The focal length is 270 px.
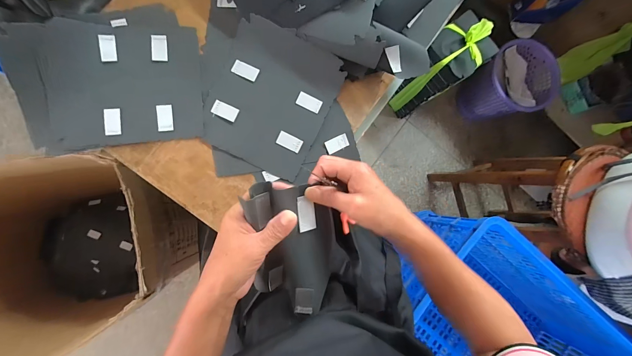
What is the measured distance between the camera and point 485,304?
0.948 feet

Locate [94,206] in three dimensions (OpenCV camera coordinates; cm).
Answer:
(-80.9, 10.3, 98.1)

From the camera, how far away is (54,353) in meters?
0.746

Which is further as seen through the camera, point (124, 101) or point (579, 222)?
point (579, 222)

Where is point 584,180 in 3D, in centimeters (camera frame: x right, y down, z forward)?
(65.9, 0.6, 65.8)

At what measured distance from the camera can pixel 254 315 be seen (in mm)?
358

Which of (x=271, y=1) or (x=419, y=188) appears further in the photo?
(x=419, y=188)

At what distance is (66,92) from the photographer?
0.355 m

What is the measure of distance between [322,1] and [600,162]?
0.778 metres

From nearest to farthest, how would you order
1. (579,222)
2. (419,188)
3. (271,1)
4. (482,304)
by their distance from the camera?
(482,304) < (271,1) < (579,222) < (419,188)

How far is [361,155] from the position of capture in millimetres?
1244

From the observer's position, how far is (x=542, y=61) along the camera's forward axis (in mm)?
1115

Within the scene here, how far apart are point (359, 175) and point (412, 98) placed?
0.963 m

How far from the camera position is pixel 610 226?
0.586m

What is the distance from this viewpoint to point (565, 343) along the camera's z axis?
0.806m

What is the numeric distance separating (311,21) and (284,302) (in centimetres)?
37.6

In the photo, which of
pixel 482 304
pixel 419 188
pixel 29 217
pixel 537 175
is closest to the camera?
pixel 482 304

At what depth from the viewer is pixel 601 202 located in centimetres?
62.3

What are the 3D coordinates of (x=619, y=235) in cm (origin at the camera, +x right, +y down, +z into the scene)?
(64.5, 12.1, 56.9)

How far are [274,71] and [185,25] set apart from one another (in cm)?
14.5

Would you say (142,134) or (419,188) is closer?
(142,134)

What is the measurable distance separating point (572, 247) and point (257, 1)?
0.876 m

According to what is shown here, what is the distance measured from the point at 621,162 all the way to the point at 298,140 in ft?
2.556
